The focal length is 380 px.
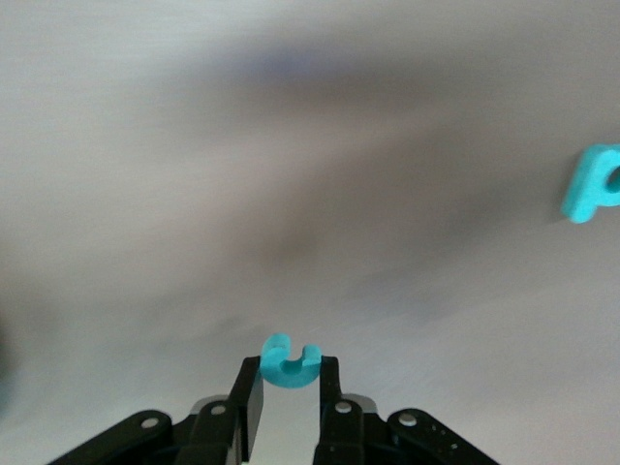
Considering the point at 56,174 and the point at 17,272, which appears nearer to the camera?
the point at 56,174

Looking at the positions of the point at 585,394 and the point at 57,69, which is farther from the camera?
the point at 585,394

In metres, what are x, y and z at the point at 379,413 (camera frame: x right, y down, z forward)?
(0.040, 0.106, 0.224)

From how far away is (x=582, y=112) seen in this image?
0.143 m

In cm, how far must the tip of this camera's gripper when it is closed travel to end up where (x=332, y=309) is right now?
3.9

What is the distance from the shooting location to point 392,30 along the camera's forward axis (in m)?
0.128

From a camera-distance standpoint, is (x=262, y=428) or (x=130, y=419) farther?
(x=262, y=428)

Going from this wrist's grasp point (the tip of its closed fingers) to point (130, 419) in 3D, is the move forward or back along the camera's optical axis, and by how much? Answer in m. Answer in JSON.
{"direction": "back", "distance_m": 0.054}

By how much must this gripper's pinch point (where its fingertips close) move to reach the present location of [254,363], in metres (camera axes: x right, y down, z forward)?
(-0.014, -0.010, -0.011)

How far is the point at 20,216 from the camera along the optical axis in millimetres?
156

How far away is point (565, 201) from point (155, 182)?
0.173m

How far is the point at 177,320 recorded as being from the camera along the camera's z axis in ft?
0.607

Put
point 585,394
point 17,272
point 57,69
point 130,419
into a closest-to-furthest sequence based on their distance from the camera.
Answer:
point 130,419 < point 57,69 < point 17,272 < point 585,394

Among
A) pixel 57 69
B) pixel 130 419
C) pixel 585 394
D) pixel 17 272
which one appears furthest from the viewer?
pixel 585 394

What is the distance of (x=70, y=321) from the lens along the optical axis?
183 millimetres

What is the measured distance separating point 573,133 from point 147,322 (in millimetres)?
206

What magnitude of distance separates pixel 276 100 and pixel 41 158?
0.311 ft

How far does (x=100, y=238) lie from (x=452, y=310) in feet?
0.553

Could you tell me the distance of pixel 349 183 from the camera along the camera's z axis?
0.505 ft

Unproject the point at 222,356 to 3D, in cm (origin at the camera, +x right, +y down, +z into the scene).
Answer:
(-4.8, 6.3, 19.8)

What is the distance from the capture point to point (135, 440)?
10.0 cm

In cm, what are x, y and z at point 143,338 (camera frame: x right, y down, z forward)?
(-8.6, 5.2, 19.0)

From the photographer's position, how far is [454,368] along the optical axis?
8.19 inches

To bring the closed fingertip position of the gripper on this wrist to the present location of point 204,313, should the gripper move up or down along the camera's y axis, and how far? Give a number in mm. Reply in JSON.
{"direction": "up", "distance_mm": 25}

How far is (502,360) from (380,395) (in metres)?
0.071

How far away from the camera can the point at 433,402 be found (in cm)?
22.1

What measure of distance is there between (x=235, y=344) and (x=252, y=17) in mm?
147
